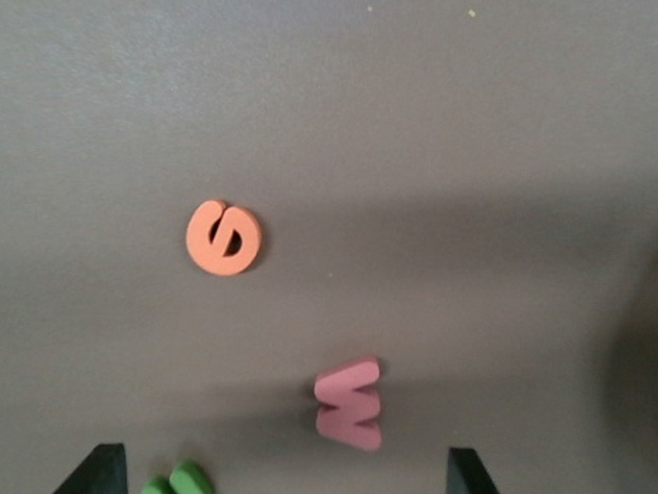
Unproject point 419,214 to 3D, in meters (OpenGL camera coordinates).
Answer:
(0.032, 0.011, -0.195)

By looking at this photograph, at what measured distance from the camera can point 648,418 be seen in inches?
8.08

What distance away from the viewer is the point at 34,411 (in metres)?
0.21

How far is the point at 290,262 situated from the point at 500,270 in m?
0.08

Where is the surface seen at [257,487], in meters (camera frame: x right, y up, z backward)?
(-0.029, -0.098, -0.218)

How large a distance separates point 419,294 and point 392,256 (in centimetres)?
1.7

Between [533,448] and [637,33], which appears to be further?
[533,448]

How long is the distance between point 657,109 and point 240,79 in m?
0.14

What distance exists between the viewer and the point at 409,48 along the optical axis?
7.27 inches

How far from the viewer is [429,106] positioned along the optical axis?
0.616 ft

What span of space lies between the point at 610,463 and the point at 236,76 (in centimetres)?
20.3

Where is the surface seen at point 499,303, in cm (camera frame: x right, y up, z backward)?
(6.3, -2.1, -20.0)

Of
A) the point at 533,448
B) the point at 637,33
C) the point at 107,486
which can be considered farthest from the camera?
the point at 533,448

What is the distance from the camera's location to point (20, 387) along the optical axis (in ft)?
0.70

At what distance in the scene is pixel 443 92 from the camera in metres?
0.19

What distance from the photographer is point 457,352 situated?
0.20 m

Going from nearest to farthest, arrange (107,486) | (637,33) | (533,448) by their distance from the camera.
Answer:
(107,486)
(637,33)
(533,448)

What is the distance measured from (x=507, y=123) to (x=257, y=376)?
13.0 cm

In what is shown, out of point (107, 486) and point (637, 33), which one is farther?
point (637, 33)

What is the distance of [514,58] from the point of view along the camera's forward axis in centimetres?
18.4

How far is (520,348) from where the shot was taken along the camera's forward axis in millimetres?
203

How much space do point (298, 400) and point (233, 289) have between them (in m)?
0.05

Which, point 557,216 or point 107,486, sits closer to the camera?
point 107,486
